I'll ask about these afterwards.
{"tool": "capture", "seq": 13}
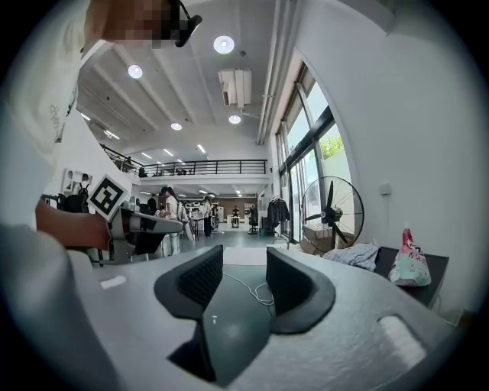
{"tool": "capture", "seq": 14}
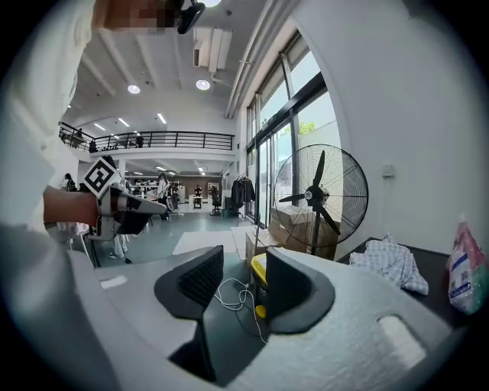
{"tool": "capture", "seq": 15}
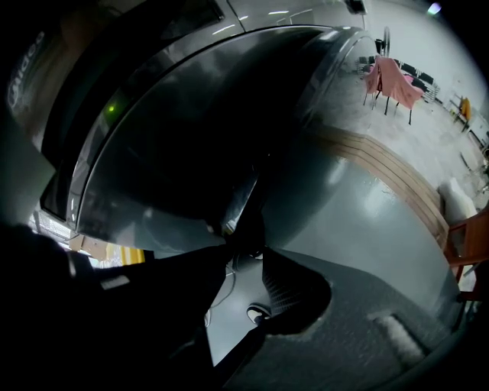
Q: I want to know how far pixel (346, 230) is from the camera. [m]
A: Approximately 0.44 m.
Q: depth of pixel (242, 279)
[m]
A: Approximately 0.57 m.
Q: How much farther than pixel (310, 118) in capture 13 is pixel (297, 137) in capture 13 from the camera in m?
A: Approximately 0.82 m.
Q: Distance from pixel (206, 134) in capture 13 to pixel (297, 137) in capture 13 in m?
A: Approximately 4.19 m.
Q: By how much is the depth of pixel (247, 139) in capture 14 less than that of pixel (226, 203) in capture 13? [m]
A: 1.57 m.
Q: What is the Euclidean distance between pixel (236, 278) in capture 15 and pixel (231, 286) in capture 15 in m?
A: Approximately 0.07 m.
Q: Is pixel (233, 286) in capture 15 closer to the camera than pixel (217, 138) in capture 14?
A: Yes.
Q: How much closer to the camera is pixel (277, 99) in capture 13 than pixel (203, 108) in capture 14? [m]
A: 1.06 m.
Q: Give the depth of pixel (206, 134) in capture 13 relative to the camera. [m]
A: Approximately 5.05 m.
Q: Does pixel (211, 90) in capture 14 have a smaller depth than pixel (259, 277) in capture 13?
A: No.
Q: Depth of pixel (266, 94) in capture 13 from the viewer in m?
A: Approximately 2.95 m.
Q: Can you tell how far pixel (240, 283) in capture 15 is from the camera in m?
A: Approximately 0.56 m.
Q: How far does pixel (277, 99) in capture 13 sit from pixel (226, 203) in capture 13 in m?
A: Approximately 4.81 m.
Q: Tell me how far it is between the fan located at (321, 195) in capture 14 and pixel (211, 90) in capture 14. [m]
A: Approximately 5.24 m.
